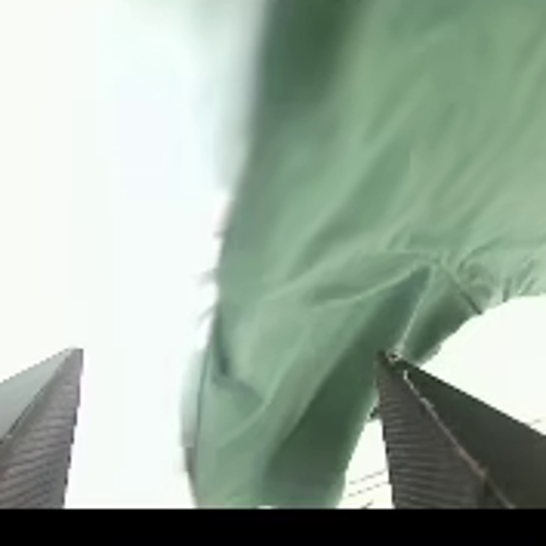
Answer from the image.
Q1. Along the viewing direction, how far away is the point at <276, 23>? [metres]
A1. About 0.203 metres.

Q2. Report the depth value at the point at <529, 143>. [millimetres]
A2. About 345 millimetres.

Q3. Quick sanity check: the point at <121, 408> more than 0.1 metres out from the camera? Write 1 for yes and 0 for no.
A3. 1

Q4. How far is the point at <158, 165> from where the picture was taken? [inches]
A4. About 8.2 inches.

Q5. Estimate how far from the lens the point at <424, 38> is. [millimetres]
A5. About 248 millimetres.

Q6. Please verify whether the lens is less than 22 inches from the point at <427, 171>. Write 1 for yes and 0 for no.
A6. 1

